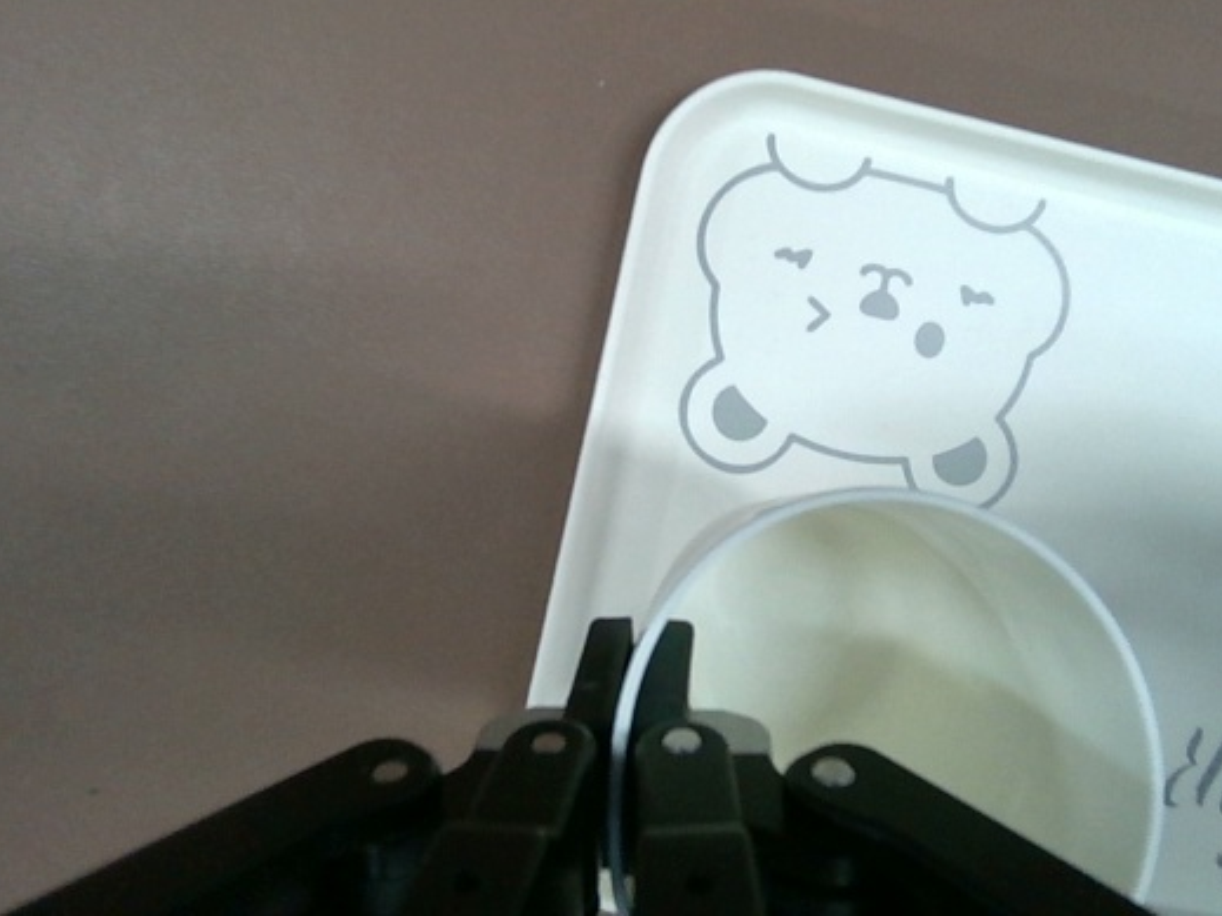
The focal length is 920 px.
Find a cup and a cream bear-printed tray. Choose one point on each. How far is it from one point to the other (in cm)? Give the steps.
Cup: at (900, 622), depth ≈ 21.2 cm
Cream bear-printed tray: at (1176, 373), depth ≈ 25.3 cm
Difference across the image ≈ 10.4 cm
Depth difference = 25.3 - 21.2 = 4.1 cm
Total distance = sqrt(difference across the image^2 + depth difference^2) = sqrt(10.4^2 + 4.1^2) = 11.2 cm
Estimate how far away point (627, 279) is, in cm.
23.5
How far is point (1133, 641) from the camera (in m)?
0.254
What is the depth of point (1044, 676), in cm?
17.6
